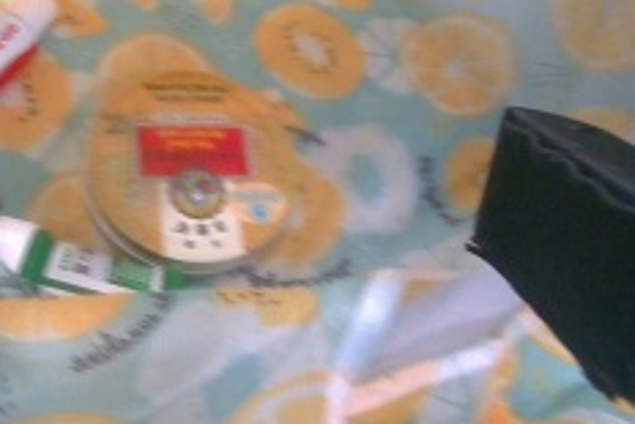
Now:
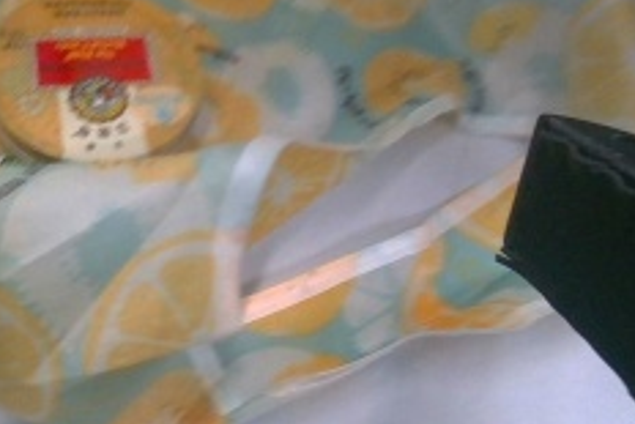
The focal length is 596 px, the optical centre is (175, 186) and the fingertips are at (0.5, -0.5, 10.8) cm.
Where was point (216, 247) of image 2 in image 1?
[330, 388]
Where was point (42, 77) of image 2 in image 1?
[144, 167]
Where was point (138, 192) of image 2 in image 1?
[263, 334]
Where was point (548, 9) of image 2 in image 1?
out of view
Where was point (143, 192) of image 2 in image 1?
[269, 335]
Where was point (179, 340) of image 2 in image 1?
out of view
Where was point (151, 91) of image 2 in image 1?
[248, 187]
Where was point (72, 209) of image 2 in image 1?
[202, 350]
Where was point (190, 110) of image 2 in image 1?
[284, 209]
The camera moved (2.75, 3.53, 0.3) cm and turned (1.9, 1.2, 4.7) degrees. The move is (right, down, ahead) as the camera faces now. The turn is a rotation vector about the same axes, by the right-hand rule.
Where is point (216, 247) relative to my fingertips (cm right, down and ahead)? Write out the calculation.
In image 1: (330, 388)
Lens distortion: small
With the camera's turn undone = (330, 388) rotated by (-1.9, -1.2, -4.7) degrees = (335, 396)
Shift in y = 396 - 247 = 149 px
Pixels from centre = 396 - 186 = 210 px
Depth = (focal length * move down - pixels from centre * move ahead) / shift = (596 * 3.53 - 210 * 0.3) / 149 = (2103.88 - 63) / 149 = 2040.88 / 149 = 13.7 cm
Right of the camera = (x - centre x) * depth / focal length = (216 - 175) * 13.7 / 596 = 0.9 cm
Down from the camera = (y - centre y) * depth / focal length = (247 - 186) * 13.7 / 596 = 1.4 cm
Offset = (right, down, depth) - fingertips = (0.9, 1.4, 13.7) - (0.5, -0.5, 10.8) = (0.4, 1.9, 2.9) cm
Between the fingers? no
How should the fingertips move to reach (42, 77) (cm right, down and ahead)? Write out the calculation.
In image 1: (144, 167)
Lens distortion: small
With the camera's turn undone = (144, 167) rotated by (-1.9, -1.2, -4.7) degrees = (131, 190)
Shift in y = 190 - 77 = 113 px
Pixels from centre = 190 - 186 = 4 px
Depth = (focal length * move down - pixels from centre * move ahead) / shift = (596 * 3.53 - 4 * 0.3) / 113 = (2103.88 - 1.2) / 113 = 2102.68 / 113 = 18.6 cm
Right of the camera = (x - centre x) * depth / focal length = (42 - 175) * 18.6 / 596 = -4.2 cm
Down from the camera = (y - centre y) * depth / focal length = (77 - 186) * 18.6 / 596 = -3.4 cm
Offset = (right, down, depth) - fingertips = (-4.2, -3.4, 18.6) - (0.5, -0.5, 10.8) = (-4.7, -2.9, 7.8) cm
Between the fingers? no
